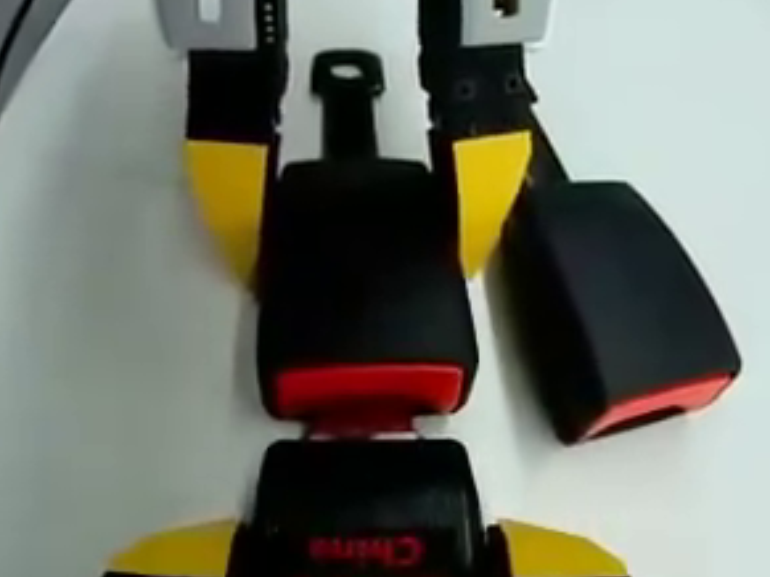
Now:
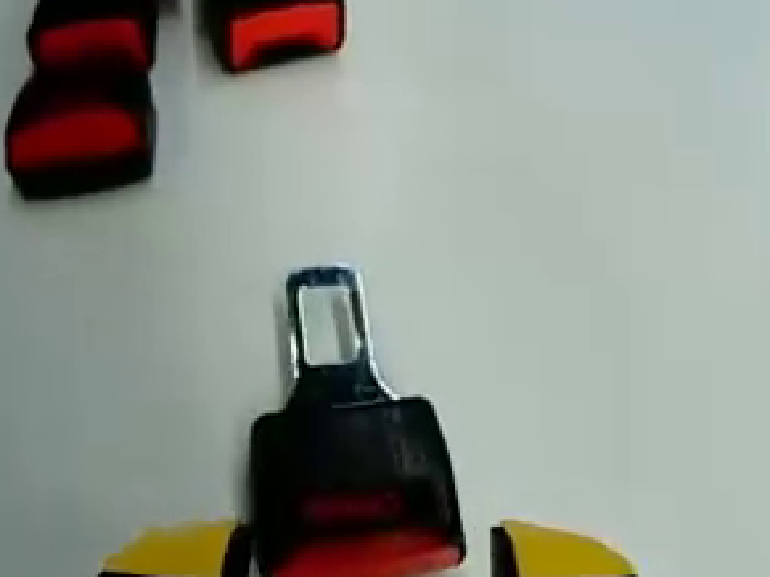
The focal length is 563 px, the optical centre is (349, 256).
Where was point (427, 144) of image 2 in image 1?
[760, 546]
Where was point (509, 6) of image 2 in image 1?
out of view
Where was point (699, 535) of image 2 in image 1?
out of view
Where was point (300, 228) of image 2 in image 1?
out of view
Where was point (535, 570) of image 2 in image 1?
on the gripper
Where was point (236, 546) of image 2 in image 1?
on the gripper
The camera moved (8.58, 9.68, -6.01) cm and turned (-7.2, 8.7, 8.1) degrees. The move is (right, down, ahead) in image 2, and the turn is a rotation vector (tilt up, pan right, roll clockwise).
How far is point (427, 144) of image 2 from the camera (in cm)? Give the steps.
Match in image 1: (760, 546)
Lens distortion: too large to triangulate
Depth ≈ 20.8 cm
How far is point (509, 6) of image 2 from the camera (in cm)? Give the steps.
Match in image 1: out of view, so can't triangulate
Depth ≈ 25.4 cm
